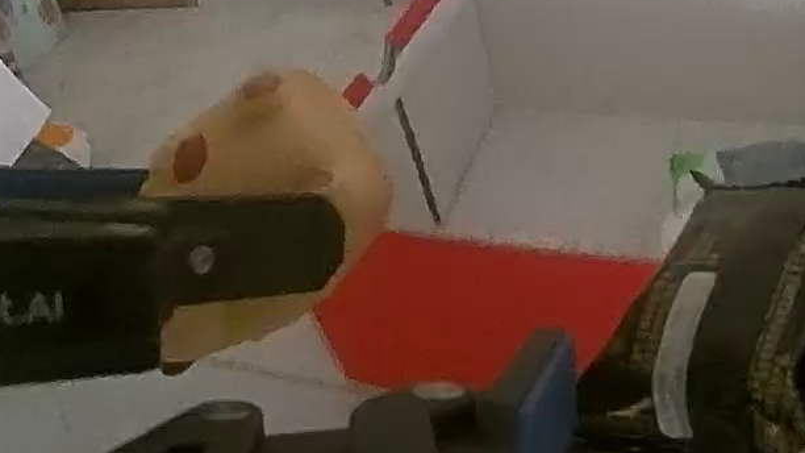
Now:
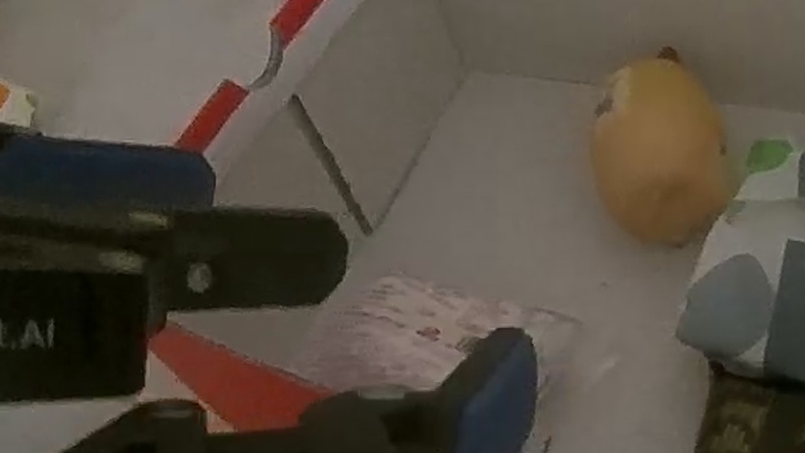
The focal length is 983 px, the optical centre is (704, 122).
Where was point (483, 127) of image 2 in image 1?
[519, 145]
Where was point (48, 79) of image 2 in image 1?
[93, 132]
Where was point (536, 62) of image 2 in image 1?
[558, 96]
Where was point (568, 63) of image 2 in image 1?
[586, 95]
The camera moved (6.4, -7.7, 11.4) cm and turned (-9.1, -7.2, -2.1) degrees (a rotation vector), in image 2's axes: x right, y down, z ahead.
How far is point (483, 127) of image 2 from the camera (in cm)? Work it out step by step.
Same point in image 1: (519, 145)
Lens distortion: small
With the camera's turn undone = (519, 145) rotated by (9.1, 7.2, 2.1) degrees = (646, -16)
Shift in x = 646 − 483 = 163 px
Pixels from centre = 646 − 704 = -58 px
Depth = (focal length × move right − pixels from centre × move ahead) ÷ shift = (983 × 6.4 − (-58) × 11.4) ÷ 163 = (6291.2 − (-661.2)) ÷ 163 = 6952.4 ÷ 163 = 42.7 cm
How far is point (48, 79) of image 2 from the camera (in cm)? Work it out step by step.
Same point in image 1: (93, 132)
Lens distortion: too large to triangulate
Estimated depth ≈ 51.1 cm
